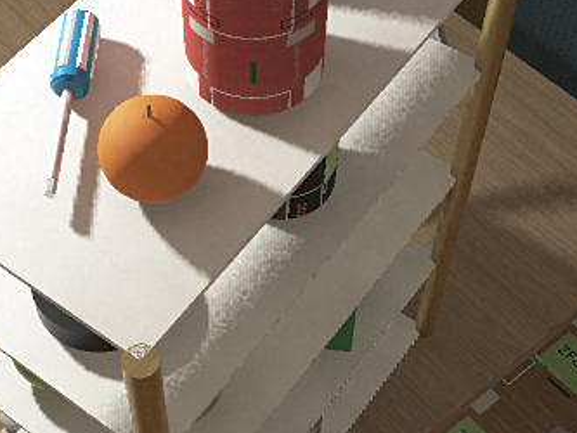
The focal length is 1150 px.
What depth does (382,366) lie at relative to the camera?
3.970 ft

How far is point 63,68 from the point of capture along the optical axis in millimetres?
685

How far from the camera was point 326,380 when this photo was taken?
1.049 metres

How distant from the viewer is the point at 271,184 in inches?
26.35

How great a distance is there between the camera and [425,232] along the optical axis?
1314 millimetres
